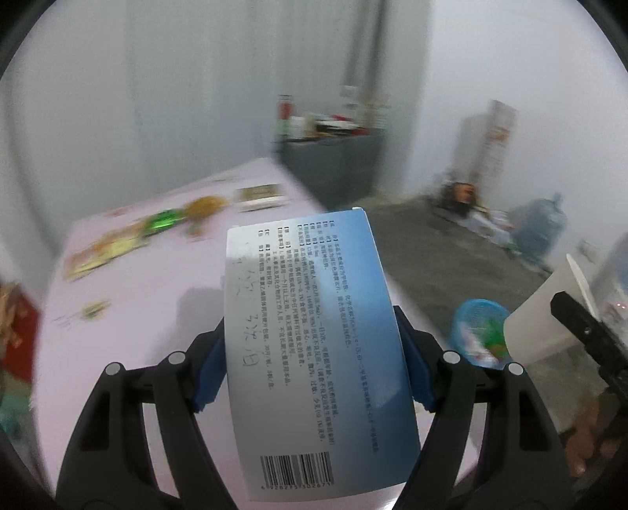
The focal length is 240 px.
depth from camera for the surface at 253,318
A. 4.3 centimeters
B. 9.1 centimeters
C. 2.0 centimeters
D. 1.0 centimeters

B

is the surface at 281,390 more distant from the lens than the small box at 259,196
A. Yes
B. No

B

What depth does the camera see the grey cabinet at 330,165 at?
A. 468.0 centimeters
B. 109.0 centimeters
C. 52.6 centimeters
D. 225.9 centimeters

B

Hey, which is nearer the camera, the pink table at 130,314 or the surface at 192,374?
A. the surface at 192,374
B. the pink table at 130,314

A

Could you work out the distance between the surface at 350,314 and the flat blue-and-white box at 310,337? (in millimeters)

18 millimeters.

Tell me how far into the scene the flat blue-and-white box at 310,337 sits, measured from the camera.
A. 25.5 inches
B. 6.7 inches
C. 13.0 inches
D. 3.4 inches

D

